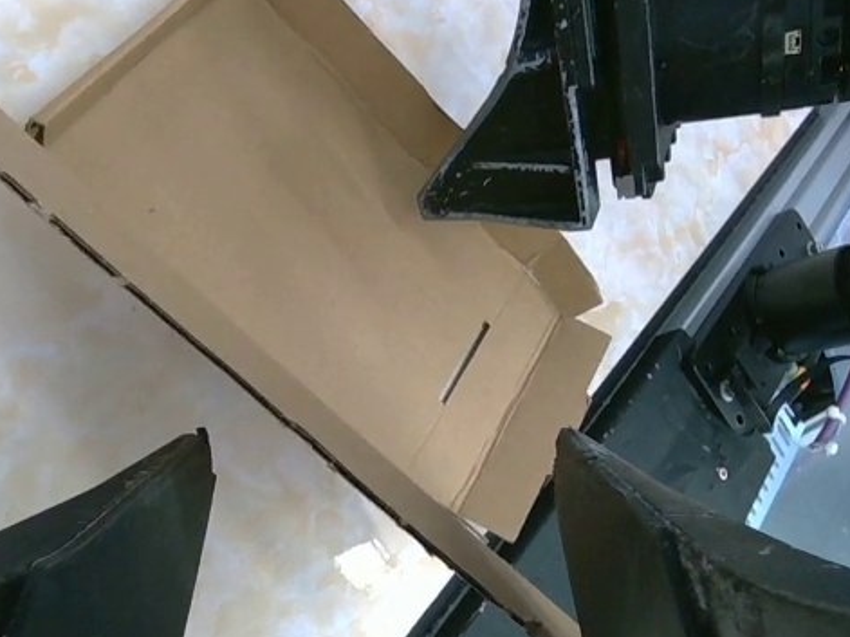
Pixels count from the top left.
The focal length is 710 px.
Find the left/right offset of the box near (240, 161) relative to the tips of the gripper.
Answer: 6.1 centimeters left.
How far must I push the gripper forward so the fingertips line up with the box near (240, 161)?
Answer: Approximately 17.8 centimeters.
